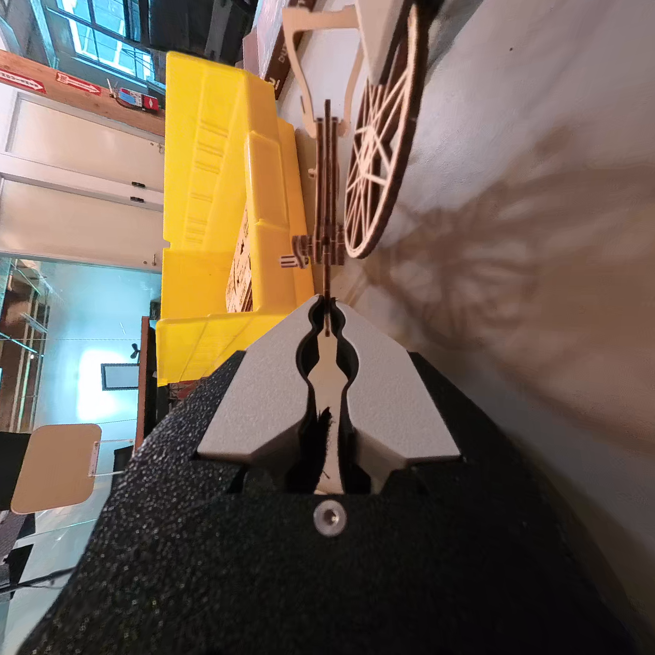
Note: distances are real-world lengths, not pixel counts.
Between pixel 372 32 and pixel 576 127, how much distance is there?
0.208 feet

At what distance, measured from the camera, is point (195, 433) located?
6.8 centimetres

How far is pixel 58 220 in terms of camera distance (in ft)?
10.72

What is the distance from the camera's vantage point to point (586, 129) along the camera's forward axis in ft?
0.25

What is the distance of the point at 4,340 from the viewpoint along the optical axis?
2816mm

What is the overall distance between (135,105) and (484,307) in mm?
3830

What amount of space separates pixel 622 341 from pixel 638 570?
0.06m

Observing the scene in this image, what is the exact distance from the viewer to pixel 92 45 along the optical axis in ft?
12.91

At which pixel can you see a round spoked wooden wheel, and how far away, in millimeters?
(381,152), 75 millimeters

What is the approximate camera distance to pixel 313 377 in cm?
20.9

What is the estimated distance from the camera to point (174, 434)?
0.223ft

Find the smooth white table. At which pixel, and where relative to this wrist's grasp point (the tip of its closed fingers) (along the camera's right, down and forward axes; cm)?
(531, 106), offset (6.6, -5.6, -6.3)

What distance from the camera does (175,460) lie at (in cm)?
6.2

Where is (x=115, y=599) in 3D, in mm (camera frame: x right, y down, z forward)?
(-31, 40, 41)

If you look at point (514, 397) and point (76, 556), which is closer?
point (514, 397)

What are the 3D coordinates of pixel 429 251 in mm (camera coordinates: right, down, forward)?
(45, -34, 121)

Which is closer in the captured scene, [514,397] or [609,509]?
[609,509]

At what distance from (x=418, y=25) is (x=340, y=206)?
127 millimetres

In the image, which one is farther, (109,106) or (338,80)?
(109,106)

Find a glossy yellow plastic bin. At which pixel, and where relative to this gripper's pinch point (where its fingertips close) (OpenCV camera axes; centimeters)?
[227,184], offset (-11.3, -14.6, 15.8)
